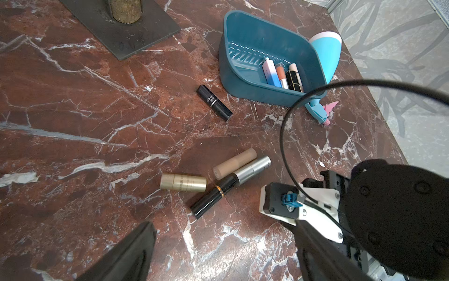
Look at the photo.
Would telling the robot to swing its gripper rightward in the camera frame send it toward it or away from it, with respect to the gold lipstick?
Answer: Away from it.
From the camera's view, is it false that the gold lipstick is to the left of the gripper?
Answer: No.
